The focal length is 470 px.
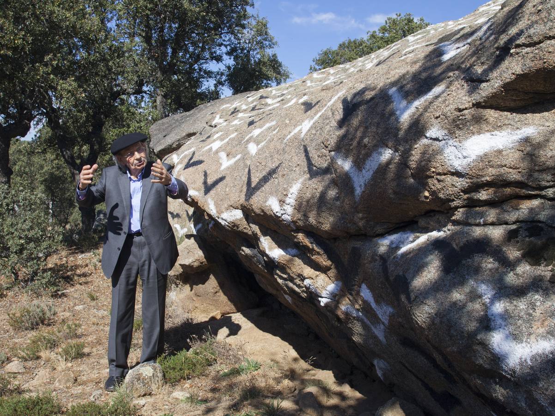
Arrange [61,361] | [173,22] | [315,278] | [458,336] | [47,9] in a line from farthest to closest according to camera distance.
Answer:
1. [173,22]
2. [47,9]
3. [61,361]
4. [315,278]
5. [458,336]

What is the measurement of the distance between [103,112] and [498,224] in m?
13.3

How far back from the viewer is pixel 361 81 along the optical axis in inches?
131

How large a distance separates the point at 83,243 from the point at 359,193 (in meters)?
9.77

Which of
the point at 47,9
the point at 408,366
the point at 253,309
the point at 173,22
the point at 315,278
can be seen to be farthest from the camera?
the point at 173,22

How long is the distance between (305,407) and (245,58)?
44.4 feet

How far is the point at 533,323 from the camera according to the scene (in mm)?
1857

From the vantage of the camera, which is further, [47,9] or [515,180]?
[47,9]

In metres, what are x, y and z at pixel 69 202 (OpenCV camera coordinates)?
(-7.95, -0.20, 18.06)

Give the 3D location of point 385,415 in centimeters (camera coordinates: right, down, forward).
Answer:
(63, 122, 275)

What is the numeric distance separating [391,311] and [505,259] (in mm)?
745

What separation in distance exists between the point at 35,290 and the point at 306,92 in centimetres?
511

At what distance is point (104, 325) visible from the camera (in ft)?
19.0

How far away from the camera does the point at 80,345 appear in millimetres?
4754

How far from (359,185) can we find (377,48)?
1619 centimetres

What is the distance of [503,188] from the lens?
2263 millimetres

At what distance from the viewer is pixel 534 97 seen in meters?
2.26

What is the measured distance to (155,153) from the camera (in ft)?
25.0

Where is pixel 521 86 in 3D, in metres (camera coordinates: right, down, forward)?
(1.16, -0.58, 2.23)

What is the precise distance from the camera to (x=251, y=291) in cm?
571

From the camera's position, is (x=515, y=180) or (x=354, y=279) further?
(x=354, y=279)

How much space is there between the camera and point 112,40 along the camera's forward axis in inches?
494

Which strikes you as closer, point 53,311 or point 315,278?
point 315,278
